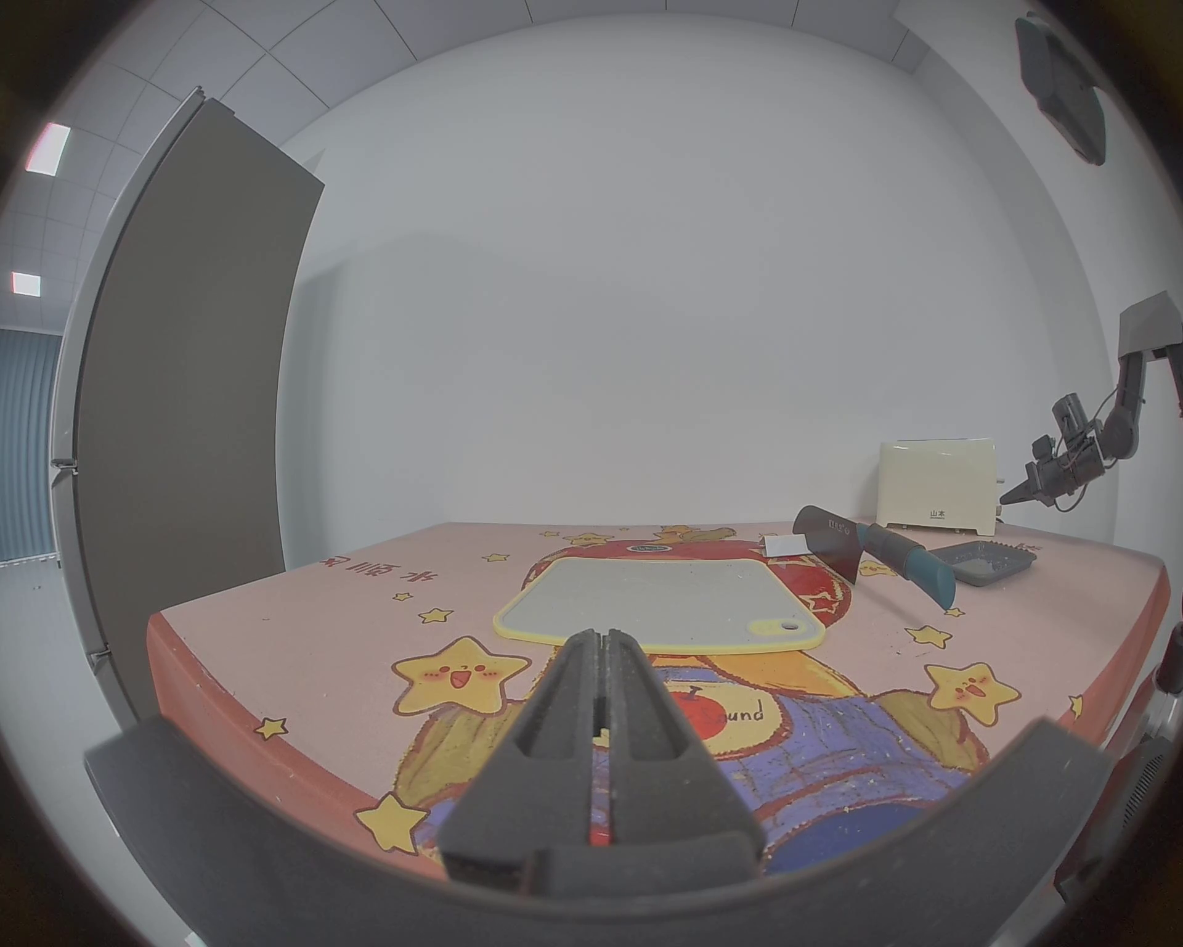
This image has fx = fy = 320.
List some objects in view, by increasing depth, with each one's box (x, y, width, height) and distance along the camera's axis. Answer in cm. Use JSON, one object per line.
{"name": "white cutting board", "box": [494, 557, 331, 98], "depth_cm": 25.6}
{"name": "white block", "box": [763, 534, 46, 24], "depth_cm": 37.4}

